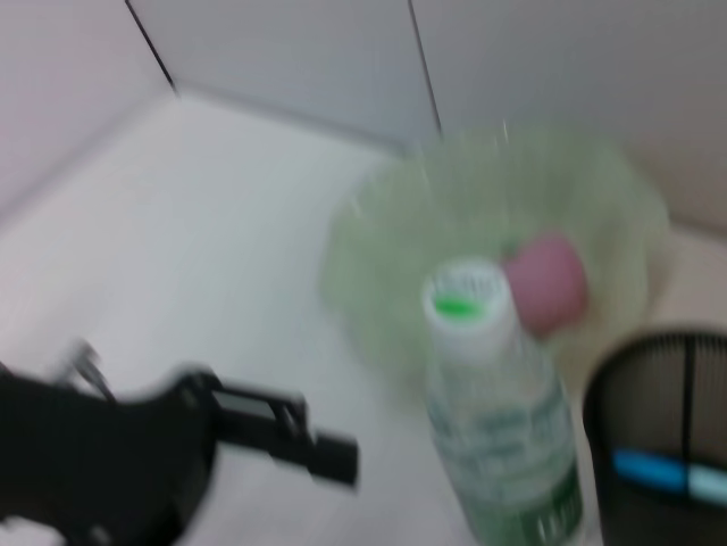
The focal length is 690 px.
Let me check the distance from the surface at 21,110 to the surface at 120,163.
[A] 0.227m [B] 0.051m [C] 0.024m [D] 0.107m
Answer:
D
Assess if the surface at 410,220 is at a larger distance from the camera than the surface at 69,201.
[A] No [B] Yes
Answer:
A
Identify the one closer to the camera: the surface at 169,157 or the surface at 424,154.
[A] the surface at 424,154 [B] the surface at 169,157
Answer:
A
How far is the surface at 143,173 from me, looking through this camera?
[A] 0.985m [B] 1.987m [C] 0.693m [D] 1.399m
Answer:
C
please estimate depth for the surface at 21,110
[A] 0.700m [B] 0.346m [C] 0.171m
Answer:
A
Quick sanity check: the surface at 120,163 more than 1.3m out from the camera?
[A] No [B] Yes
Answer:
A
